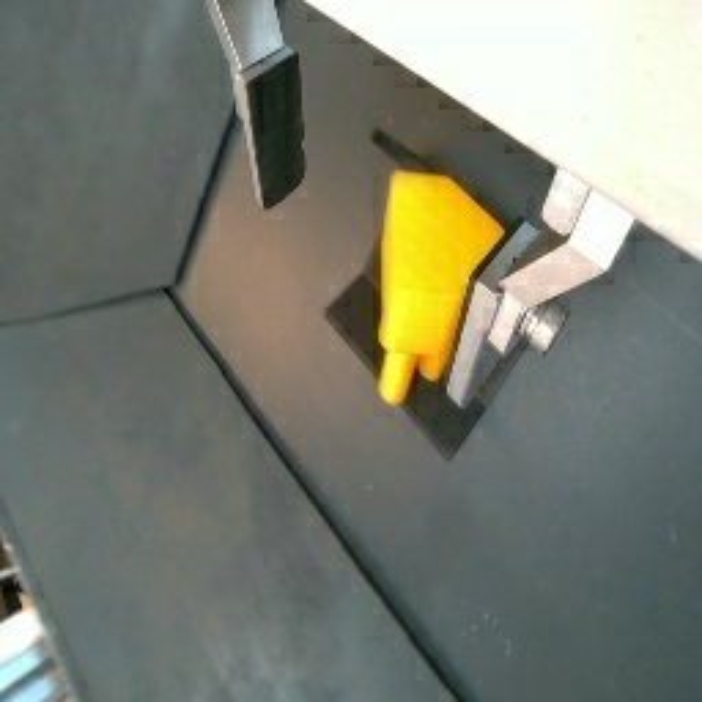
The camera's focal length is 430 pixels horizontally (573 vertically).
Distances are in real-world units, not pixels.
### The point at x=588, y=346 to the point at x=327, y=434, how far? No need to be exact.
The real-world distance between the point at x=588, y=346 and the point at x=327, y=434 is approximately 0.20 meters.

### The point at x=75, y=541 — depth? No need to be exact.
The distance from the camera to the point at x=75, y=541 is 0.36 meters.

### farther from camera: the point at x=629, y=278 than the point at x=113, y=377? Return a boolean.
false

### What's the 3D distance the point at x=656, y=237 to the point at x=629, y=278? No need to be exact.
The distance separating the point at x=656, y=237 and the point at x=629, y=278 is roughly 0.02 meters.

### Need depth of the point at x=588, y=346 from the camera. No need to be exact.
Measured from the camera, the point at x=588, y=346 is 0.27 meters away.

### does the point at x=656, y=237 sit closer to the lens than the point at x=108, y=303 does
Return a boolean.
true

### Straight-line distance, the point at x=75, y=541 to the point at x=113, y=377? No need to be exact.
The point at x=75, y=541 and the point at x=113, y=377 are 0.12 meters apart.

